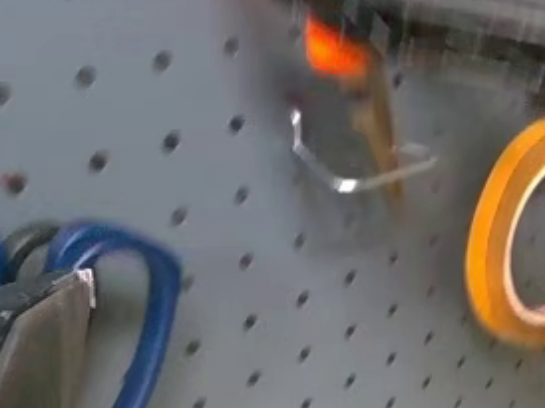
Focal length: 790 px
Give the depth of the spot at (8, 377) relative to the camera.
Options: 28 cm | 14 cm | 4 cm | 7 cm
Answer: 7 cm
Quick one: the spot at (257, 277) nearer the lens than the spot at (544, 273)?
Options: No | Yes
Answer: Yes
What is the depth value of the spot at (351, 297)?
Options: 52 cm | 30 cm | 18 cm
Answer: 30 cm
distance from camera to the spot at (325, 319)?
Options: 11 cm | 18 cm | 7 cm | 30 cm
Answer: 30 cm
